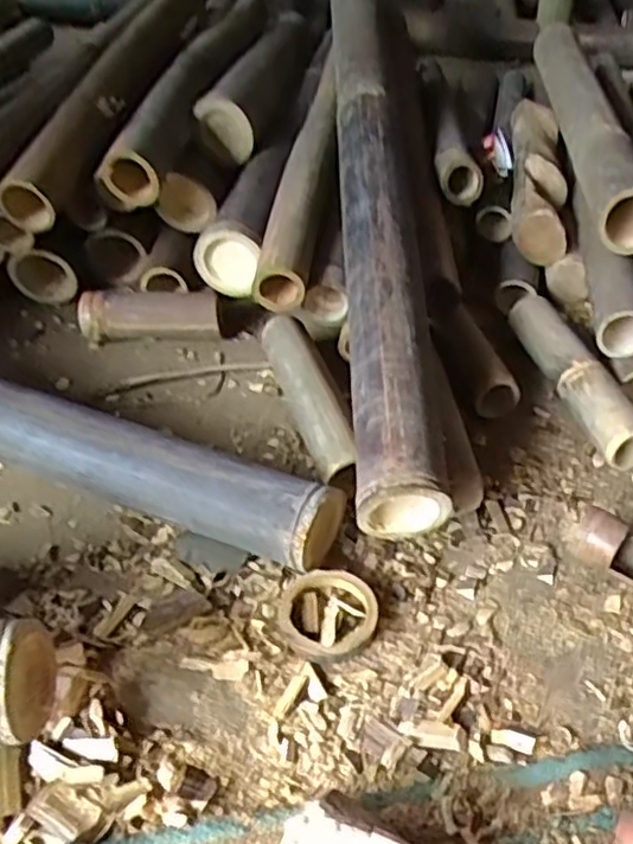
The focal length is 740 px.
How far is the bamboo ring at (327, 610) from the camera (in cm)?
59.8
